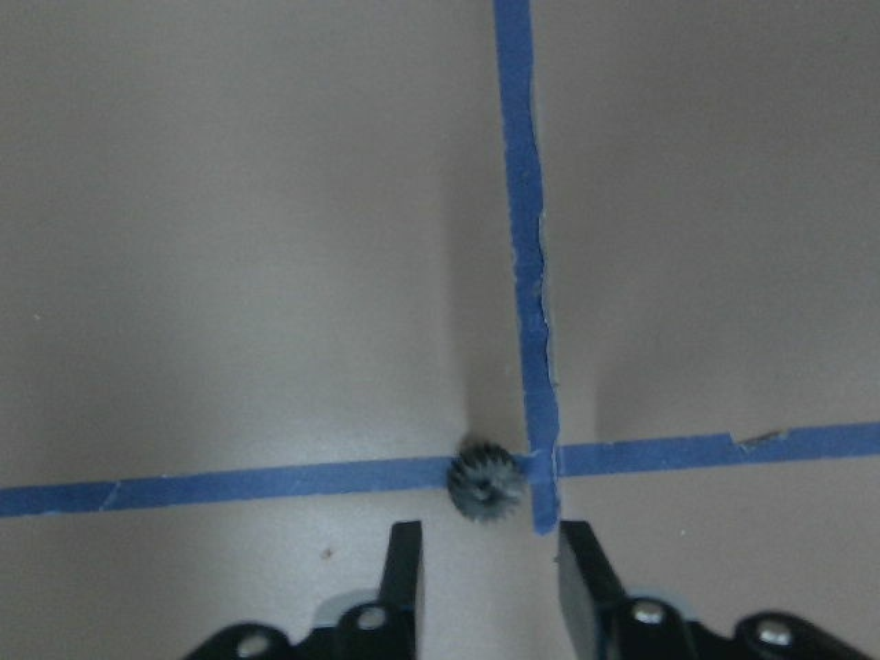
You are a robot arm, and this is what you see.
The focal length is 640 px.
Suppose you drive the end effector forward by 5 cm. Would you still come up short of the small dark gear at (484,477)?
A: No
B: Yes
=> A
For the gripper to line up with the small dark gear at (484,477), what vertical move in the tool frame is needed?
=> 1.1 cm up.
